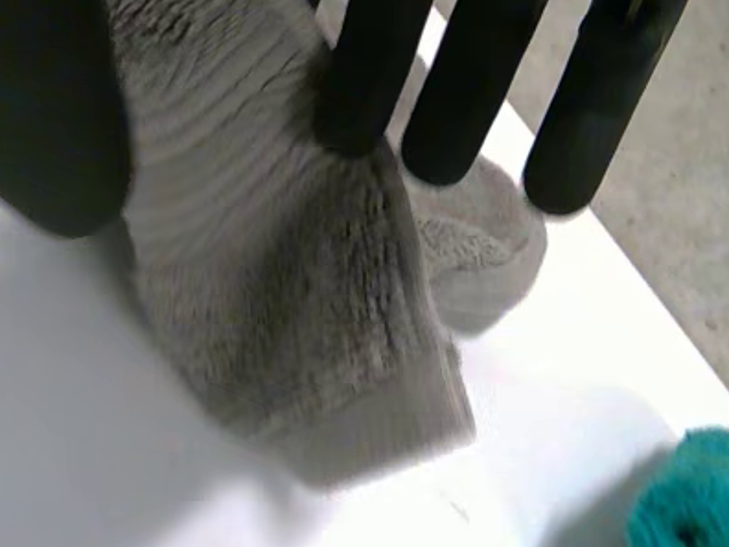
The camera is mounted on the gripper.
How far from the camera would you say the surface at (442, 481) is (centimetres)? Number only.
=> 23.3
From where this photo was taken, how far away is the surface at (83, 492) (centimetres)? Number only.
=> 14.8
Give the depth of the surface at (663, 522) relative to the camera. (Unit: centimetres) Number only.
=> 20.7
If I'm looking through this camera, how far away is the surface at (30, 544) (centimetres)? Number only.
=> 13.7
Say which is nearer to the lens: the surface at (726, 446) or the surface at (560, 330).
=> surface at (726, 446)
Quick one: depth of the surface at (658, 350) (centimetres)? Number only.
=> 47.9
